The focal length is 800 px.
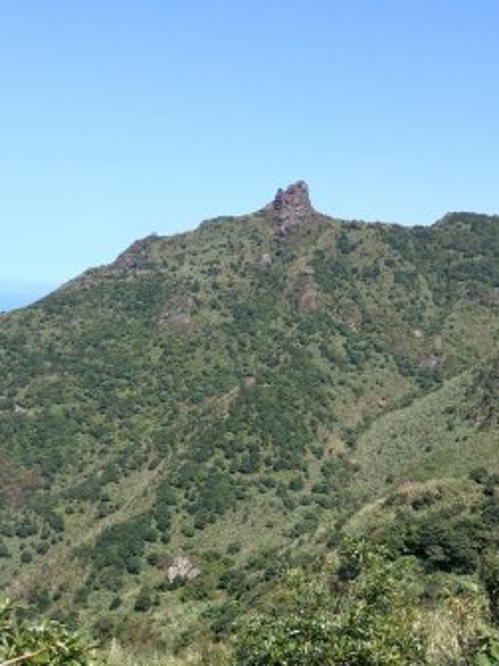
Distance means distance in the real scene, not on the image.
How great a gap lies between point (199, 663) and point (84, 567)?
50.9 meters

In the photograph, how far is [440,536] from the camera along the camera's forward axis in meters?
25.5

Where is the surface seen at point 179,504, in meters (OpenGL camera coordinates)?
(-6.08, -14.91, -67.95)

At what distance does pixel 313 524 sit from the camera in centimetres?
5810

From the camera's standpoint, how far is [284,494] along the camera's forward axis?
69.4 m

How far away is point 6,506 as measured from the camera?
77002 mm

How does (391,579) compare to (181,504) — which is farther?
(181,504)

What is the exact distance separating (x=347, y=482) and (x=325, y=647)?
214 feet

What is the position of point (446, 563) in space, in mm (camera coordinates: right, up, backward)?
(5959, -7014, -23777)

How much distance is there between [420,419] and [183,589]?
110 ft

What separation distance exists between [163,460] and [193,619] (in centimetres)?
4260

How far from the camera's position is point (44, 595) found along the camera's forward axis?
56523mm

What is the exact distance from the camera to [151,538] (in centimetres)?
6257

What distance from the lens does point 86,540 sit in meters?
67.3

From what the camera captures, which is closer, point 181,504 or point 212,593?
point 212,593

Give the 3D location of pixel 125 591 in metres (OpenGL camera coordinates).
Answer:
(-8.68, -18.18, -54.57)

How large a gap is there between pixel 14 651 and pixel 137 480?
236 feet

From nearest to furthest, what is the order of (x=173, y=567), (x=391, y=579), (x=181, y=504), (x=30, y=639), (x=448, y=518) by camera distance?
(x=30, y=639), (x=391, y=579), (x=448, y=518), (x=173, y=567), (x=181, y=504)

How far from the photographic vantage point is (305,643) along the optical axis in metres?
6.52

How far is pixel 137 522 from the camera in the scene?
64.5 metres

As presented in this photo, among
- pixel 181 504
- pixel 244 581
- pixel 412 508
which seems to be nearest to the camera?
pixel 412 508

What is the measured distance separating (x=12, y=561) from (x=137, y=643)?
132 ft

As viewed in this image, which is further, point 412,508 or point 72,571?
point 72,571
